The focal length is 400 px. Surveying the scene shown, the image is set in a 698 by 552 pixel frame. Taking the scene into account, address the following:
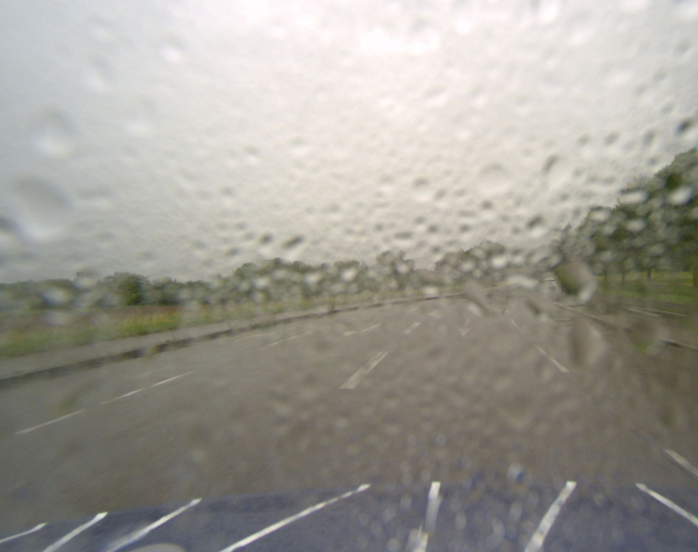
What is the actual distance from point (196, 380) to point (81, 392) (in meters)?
1.77

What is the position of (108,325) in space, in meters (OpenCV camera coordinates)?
(-7.94, 1.76, 16.04)

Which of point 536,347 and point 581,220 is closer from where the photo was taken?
point 536,347

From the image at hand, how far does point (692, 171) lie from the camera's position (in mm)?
25909

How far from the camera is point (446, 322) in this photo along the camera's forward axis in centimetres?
1446

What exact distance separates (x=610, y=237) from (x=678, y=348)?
1721 inches

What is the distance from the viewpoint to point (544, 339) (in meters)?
9.83

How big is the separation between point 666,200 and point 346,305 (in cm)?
2676

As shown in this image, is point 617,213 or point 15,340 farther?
point 617,213

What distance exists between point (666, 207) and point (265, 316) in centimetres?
3112

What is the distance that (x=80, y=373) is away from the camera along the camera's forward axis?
10274 millimetres

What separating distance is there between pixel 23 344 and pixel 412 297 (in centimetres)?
2579

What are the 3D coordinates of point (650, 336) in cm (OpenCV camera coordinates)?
(825, 166, 942)

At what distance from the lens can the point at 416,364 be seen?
7833 mm

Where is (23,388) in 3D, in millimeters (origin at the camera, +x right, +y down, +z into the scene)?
(-5946, 2158, 9172)

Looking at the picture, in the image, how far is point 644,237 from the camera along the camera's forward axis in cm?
3398

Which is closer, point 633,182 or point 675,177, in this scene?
point 675,177

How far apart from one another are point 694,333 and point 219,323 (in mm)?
17350

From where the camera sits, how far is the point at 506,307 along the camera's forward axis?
20000 mm

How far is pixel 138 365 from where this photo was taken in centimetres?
1060

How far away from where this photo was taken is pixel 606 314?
14980 millimetres

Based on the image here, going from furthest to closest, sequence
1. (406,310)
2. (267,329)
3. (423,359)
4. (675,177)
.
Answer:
1. (675,177)
2. (406,310)
3. (267,329)
4. (423,359)

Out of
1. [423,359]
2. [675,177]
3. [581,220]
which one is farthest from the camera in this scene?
[581,220]
